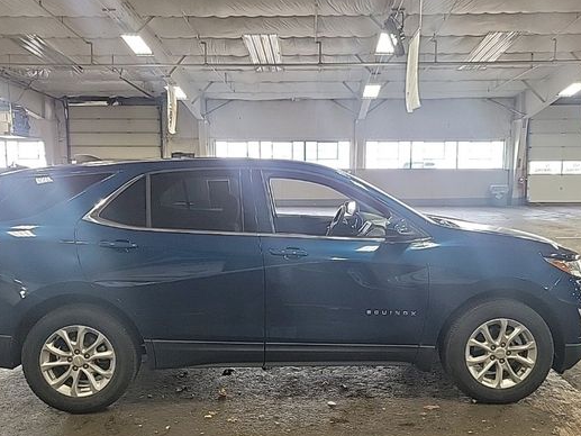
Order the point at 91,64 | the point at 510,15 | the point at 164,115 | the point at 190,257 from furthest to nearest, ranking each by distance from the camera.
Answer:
1. the point at 164,115
2. the point at 91,64
3. the point at 510,15
4. the point at 190,257

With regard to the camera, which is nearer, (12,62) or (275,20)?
(275,20)

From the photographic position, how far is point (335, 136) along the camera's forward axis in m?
21.4

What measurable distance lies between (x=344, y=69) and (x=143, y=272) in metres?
13.3

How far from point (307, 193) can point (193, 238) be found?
18251 mm

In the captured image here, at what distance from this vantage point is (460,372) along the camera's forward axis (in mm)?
3113

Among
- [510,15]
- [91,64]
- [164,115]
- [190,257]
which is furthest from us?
[164,115]

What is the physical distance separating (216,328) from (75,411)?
3.14 ft

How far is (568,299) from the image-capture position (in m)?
3.12

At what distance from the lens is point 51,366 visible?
3.05m

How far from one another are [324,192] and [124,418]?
1761 centimetres

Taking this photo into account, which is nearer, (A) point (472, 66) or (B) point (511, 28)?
(B) point (511, 28)

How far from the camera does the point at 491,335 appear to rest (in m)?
3.15

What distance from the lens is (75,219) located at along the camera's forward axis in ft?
10.1

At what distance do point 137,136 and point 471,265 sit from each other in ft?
64.6

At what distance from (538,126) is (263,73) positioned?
1202 cm

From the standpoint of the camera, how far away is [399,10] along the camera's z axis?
9.90m

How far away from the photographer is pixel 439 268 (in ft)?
10.1

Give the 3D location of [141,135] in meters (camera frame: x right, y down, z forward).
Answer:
(-5.91, -3.26, 21.13)

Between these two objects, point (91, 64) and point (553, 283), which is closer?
point (553, 283)

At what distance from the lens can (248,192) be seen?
323cm

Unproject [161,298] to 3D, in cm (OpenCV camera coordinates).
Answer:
(-74, 46, 304)

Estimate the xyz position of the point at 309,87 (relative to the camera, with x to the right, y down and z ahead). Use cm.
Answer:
(69, -470, 1920)
